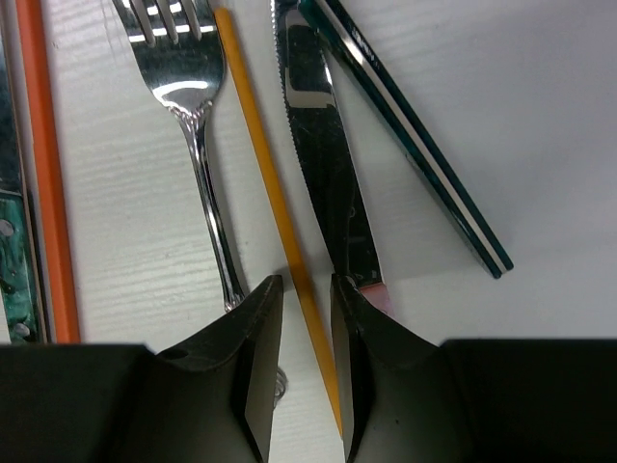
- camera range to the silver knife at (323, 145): 12.3 cm.
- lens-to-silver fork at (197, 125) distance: 12.2 cm.
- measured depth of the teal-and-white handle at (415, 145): 11.7 cm.
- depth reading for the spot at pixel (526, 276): 14.9 cm.
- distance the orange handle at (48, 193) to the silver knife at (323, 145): 9.7 cm.
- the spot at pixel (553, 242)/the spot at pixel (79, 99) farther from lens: The spot at pixel (553, 242).
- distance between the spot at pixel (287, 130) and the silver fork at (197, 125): 2.9 cm.
